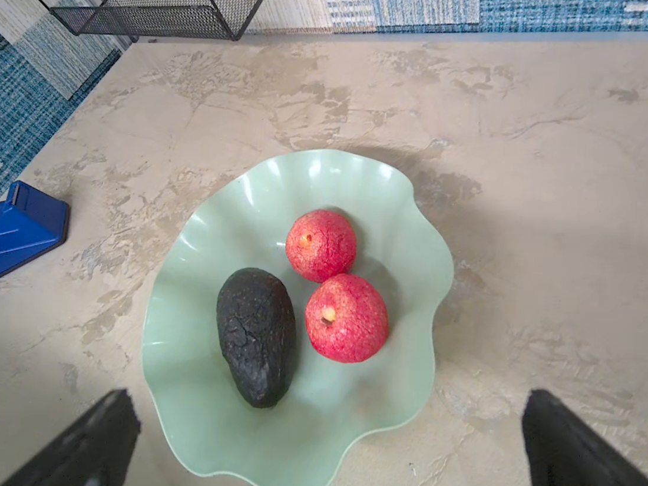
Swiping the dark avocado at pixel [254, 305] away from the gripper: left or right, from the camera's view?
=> left
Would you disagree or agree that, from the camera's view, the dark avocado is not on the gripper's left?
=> disagree
